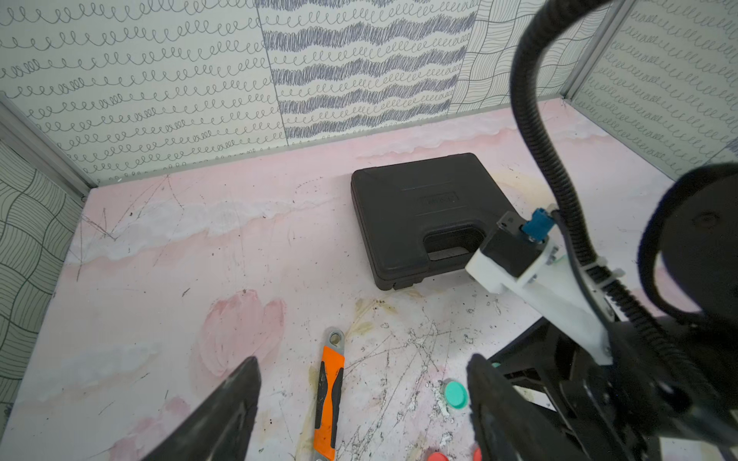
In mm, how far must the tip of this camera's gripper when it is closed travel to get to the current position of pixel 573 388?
129

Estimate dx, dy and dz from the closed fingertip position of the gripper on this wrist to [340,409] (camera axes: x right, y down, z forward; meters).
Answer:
(-0.027, 0.148, 0.201)

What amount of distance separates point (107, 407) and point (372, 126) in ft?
2.025

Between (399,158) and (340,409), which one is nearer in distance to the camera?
(340,409)

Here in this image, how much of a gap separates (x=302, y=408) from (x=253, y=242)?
0.238 metres

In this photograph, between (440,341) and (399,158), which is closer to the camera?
(440,341)

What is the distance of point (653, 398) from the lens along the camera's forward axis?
135 millimetres

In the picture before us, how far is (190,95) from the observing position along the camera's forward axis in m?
0.453

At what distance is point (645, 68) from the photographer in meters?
0.603

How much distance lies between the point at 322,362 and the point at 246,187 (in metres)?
0.330

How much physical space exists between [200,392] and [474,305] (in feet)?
1.193

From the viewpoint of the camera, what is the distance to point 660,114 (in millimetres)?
596

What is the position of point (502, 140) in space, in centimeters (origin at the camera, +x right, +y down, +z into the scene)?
(31.9, -18.0, 59.6)

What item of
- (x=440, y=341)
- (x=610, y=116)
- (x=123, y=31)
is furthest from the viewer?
(x=610, y=116)

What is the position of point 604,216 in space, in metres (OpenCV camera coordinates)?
(0.441, -0.013, 0.474)

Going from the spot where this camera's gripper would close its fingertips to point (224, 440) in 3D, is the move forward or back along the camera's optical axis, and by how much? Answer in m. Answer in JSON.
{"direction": "back", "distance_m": 0.019}

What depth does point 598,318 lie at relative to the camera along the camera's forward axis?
151 millimetres

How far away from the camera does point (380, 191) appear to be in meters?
0.404

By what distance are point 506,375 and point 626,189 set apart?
21.76 inches

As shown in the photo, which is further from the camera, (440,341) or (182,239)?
(182,239)

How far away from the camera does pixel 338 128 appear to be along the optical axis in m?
0.599

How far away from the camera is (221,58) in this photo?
0.430 metres

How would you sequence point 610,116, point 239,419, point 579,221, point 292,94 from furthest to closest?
point 610,116
point 292,94
point 579,221
point 239,419

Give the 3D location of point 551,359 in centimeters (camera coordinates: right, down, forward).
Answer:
(12.0, 8.1, 16.5)

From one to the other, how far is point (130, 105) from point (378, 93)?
45.3 centimetres

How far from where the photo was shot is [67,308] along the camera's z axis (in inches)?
13.85

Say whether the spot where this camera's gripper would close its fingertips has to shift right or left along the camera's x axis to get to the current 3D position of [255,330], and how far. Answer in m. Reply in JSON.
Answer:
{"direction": "left", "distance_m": 0.144}
